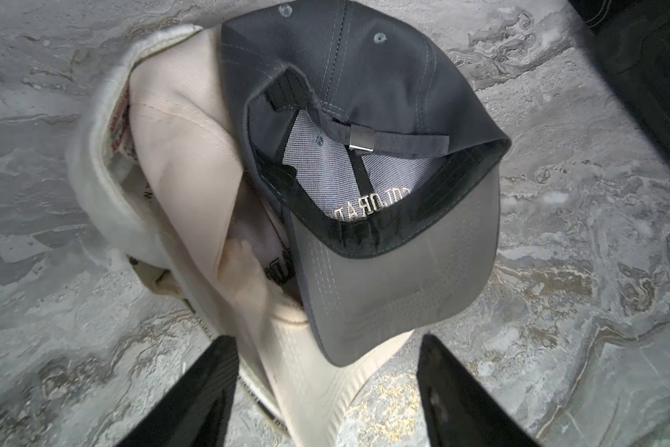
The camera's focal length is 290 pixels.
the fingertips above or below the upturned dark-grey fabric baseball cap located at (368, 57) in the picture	below
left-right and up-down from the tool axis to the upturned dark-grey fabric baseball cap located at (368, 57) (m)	0.03 right / 0.07 up
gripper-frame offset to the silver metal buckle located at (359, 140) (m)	0.03 right / 0.02 up / 0.16 forward
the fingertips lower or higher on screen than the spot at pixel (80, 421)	higher
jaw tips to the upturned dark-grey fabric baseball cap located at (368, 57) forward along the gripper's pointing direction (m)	0.16
